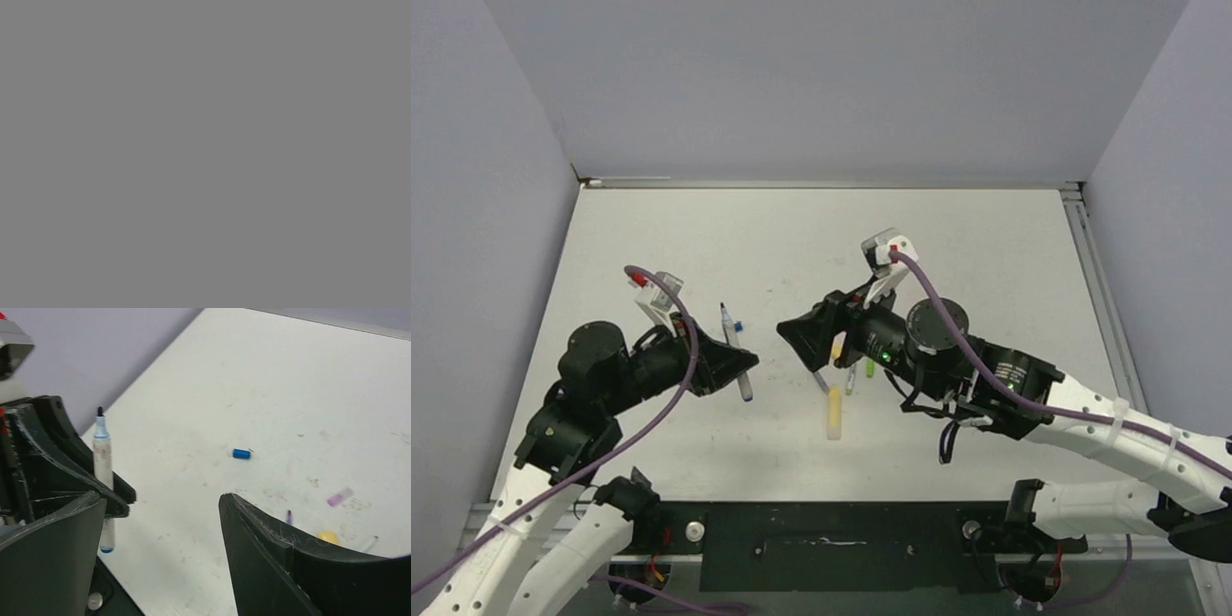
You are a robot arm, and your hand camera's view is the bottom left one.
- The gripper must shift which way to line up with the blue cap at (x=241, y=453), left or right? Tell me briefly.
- The blue cap at (x=241, y=453) lies to the gripper's right.
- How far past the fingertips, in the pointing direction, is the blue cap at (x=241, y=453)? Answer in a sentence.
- The fingertips would draw level with the blue cap at (x=241, y=453) after a forward move of 10.6 inches.
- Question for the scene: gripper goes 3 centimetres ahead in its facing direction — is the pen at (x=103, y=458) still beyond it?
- Yes.
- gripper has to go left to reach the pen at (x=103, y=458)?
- Yes.
